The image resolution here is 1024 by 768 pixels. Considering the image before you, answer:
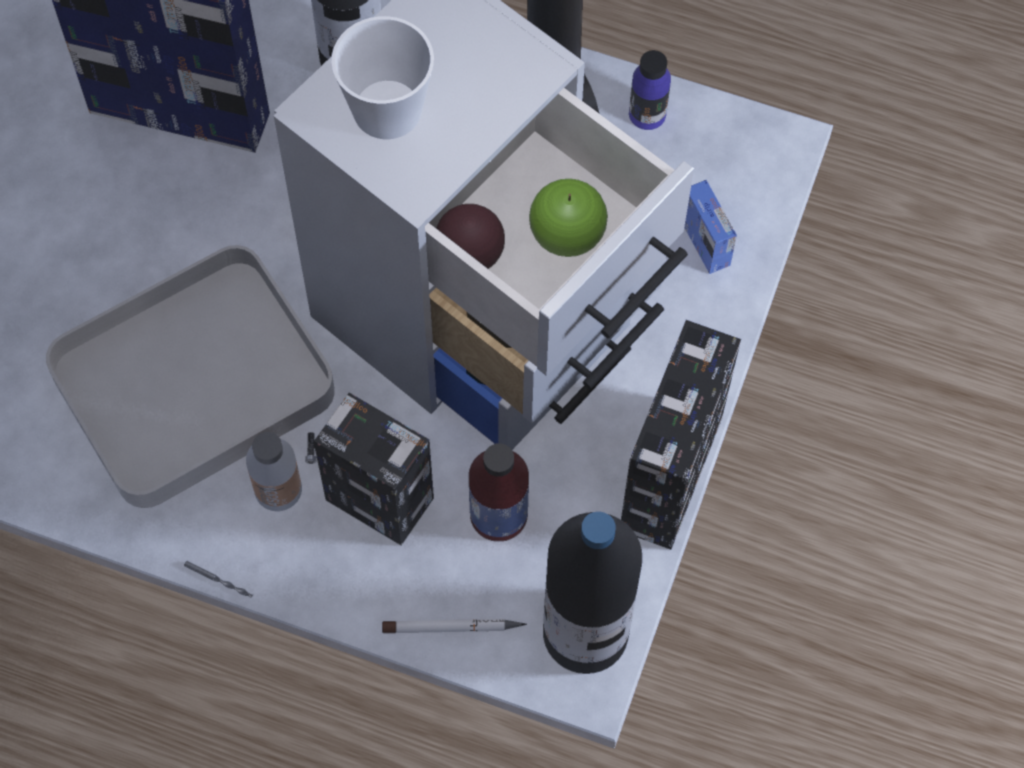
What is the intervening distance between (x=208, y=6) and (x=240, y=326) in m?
0.36

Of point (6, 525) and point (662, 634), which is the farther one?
point (662, 634)

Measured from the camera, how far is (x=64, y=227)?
7.814ft

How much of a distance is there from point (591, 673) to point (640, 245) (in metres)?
0.47

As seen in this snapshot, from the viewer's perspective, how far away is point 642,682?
2806 mm

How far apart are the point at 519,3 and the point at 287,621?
1339mm

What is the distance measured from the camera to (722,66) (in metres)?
3.19

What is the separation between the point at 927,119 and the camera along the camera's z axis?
3154 millimetres

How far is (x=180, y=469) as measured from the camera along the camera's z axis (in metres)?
2.26

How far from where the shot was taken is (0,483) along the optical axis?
2.26 m

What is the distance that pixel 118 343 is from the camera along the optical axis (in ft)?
7.62

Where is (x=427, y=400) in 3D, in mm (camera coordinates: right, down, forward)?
(-89, 17, 2265)

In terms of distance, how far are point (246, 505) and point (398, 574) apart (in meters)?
0.18

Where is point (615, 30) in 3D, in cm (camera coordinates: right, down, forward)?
(15.5, -52.9, 321.4)

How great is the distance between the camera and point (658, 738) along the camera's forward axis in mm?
2775

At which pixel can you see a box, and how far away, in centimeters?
(678, 433), 206.6 centimeters

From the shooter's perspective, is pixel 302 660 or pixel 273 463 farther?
pixel 302 660

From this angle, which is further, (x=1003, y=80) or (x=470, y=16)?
(x=1003, y=80)
